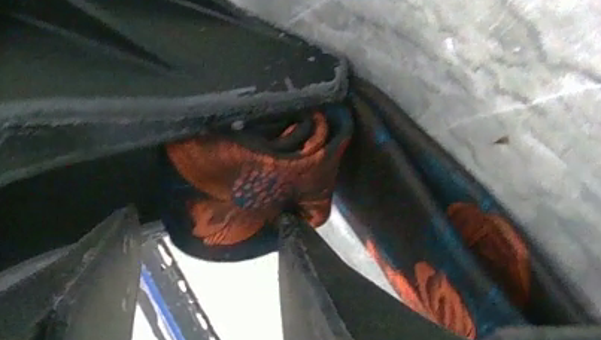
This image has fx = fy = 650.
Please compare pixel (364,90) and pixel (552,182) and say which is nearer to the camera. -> Pixel (552,182)
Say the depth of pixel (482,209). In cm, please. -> 12.8 cm
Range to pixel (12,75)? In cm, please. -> 12.1 cm
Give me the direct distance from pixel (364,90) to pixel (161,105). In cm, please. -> 4.7 cm
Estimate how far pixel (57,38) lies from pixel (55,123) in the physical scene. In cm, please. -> 2.9 cm
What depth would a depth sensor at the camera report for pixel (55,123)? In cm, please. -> 11.0 cm
